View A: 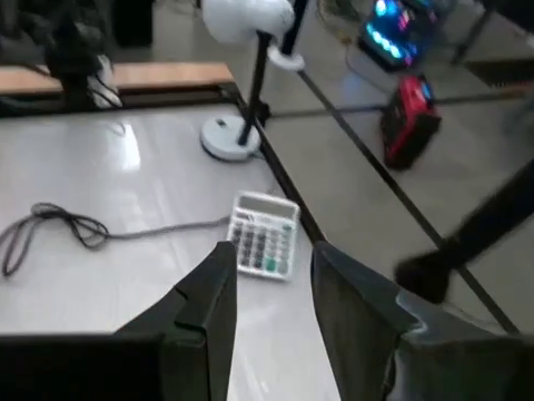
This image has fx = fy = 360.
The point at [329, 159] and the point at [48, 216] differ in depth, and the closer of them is the point at [48, 216].
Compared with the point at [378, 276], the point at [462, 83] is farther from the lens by 2.748 meters.
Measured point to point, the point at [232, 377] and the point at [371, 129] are 1.986 meters apart.
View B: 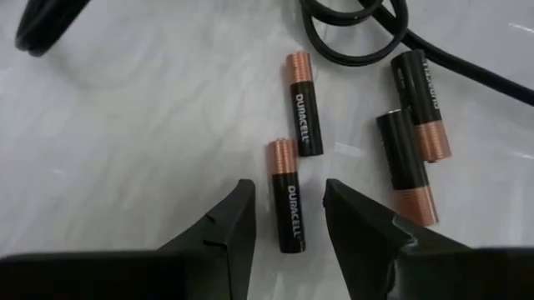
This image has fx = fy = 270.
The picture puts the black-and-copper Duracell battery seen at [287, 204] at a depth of 0.106 meters.
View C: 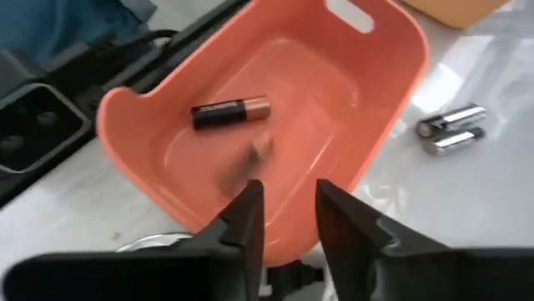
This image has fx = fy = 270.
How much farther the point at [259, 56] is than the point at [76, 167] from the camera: 0.035 meters.
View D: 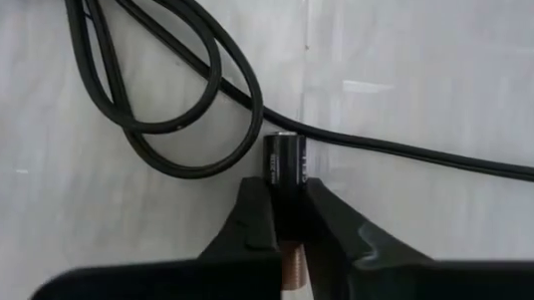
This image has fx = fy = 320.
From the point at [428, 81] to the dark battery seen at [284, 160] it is 0.063 meters.
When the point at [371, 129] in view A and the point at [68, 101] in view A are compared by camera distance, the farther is the point at [371, 129] in view A.
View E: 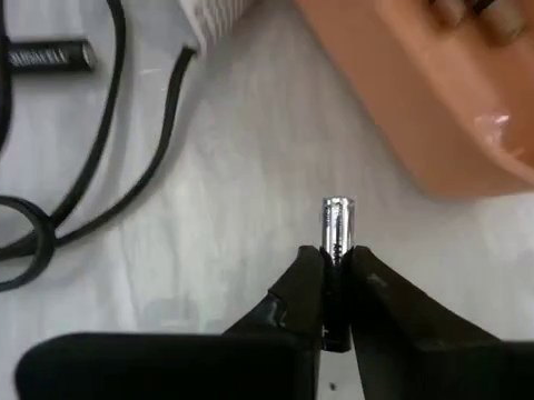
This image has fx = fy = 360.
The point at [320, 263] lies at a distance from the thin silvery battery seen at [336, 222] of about 0.013 meters.
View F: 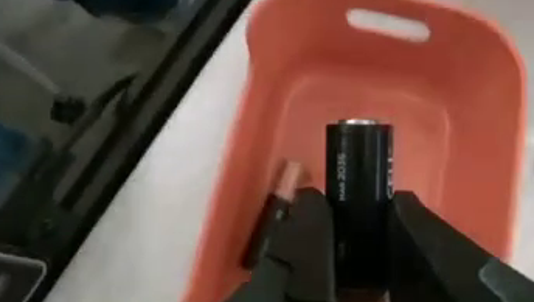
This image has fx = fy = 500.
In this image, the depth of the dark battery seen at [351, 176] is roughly 0.097 meters.
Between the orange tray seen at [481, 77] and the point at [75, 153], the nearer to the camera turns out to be the orange tray seen at [481, 77].
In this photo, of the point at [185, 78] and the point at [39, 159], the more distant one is the point at [185, 78].
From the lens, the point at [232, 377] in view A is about 0.506 meters away.
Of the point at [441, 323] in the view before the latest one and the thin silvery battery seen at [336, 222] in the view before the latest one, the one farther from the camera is the thin silvery battery seen at [336, 222] in the view before the latest one.
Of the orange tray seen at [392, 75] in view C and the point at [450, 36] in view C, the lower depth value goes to the orange tray seen at [392, 75] in view C.
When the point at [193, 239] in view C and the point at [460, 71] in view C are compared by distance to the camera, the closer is the point at [193, 239] in view C.
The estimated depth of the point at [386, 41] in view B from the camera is 0.128 meters.
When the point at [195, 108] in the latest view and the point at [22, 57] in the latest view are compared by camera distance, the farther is the point at [22, 57] in the latest view.
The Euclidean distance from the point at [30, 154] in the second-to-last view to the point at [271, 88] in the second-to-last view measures 0.098 meters.
